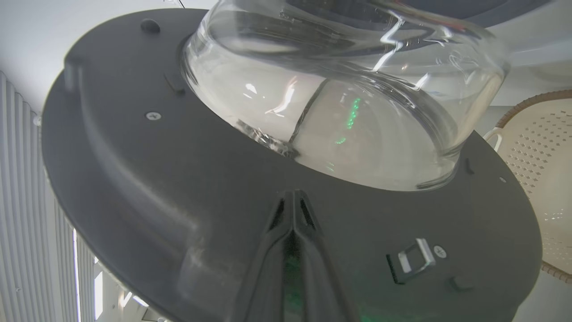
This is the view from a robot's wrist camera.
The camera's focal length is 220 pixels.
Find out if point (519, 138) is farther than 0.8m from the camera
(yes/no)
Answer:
No
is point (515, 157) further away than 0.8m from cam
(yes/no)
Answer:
No
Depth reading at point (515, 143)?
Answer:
0.346m
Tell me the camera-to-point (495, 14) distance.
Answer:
0.244m
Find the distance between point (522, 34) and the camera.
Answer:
0.246m
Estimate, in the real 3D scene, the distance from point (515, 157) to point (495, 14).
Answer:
0.241m
